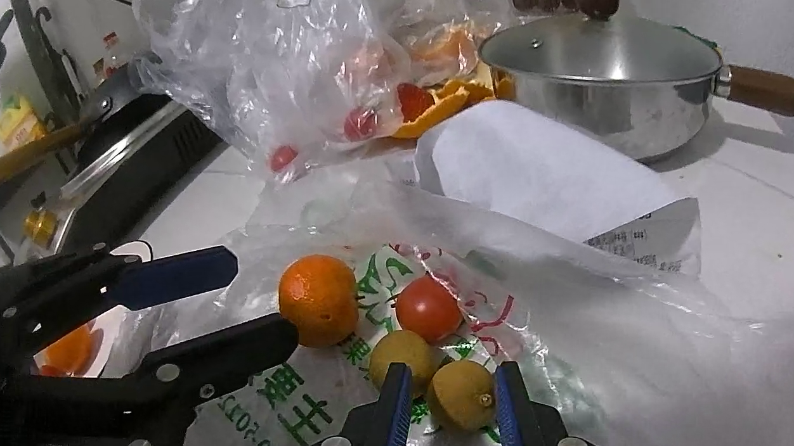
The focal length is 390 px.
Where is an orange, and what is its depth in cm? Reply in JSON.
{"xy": [318, 303], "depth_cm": 15.0}
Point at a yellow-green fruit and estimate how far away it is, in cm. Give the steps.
Location: (459, 398)
Endpoints: (458, 360), (462, 429)
Size in the image = sqrt((462 - 458)^2 + (429 - 360)^2) = 69 px
Physical size ≈ 2.3 cm
Distance = focal length * physical size / size in the image = 390 * 2.3 / 69 = 13.0 cm
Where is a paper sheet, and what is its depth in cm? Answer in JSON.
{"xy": [501, 158], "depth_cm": 11.9}
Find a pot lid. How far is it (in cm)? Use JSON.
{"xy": [569, 49], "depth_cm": 21.3}
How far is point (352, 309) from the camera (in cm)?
16.0
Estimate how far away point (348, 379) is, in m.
0.159
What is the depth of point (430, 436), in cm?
13.5
